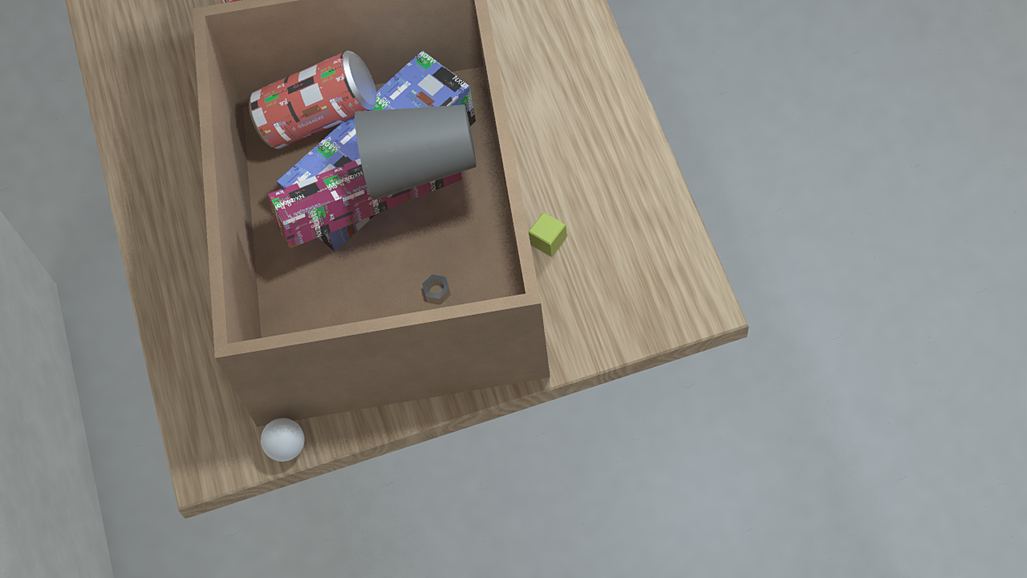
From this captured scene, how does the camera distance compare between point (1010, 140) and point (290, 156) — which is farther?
point (1010, 140)

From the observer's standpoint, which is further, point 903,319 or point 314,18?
point 903,319

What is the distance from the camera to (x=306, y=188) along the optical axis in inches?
58.69

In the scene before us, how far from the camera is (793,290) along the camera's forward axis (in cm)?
254.9

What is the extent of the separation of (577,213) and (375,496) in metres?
0.99

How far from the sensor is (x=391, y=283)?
155.8 centimetres

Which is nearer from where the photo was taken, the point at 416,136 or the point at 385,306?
the point at 416,136

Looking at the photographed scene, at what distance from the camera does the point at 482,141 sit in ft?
5.34

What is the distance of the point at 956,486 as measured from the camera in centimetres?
237.2

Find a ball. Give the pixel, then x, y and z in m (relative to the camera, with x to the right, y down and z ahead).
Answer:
[282, 439], at (-0.225, 0.147, 1.446)

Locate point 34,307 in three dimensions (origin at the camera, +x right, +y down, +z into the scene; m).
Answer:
(-0.789, 0.030, 2.448)

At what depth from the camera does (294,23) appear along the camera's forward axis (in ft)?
5.11

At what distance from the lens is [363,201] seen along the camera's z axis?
1496mm

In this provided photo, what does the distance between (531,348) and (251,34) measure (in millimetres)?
456

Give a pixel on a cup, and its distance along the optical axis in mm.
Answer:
[412, 146], 1414 mm

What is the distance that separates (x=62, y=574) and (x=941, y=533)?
1.34 m

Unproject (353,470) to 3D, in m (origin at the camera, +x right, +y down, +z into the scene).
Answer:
(-0.265, 0.301, 2.457)

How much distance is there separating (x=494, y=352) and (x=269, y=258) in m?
0.30

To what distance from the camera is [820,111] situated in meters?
2.71
